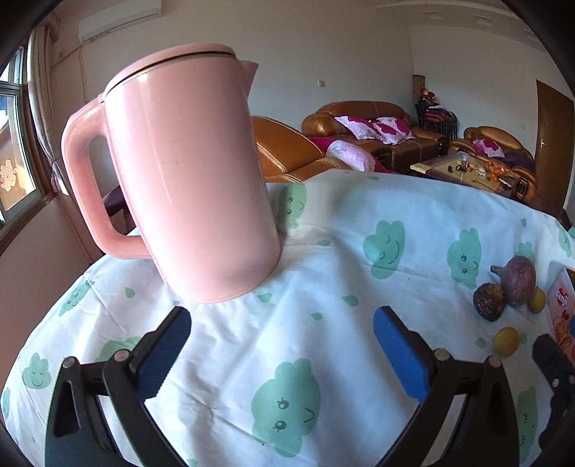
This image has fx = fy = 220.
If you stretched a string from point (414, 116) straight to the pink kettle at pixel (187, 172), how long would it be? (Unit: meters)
4.65 m
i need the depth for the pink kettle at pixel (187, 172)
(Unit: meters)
0.14 m
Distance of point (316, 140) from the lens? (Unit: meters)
1.27 m
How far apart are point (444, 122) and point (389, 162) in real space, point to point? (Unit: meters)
2.13 m
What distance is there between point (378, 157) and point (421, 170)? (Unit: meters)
0.58 m
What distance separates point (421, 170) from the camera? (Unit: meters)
1.28 m
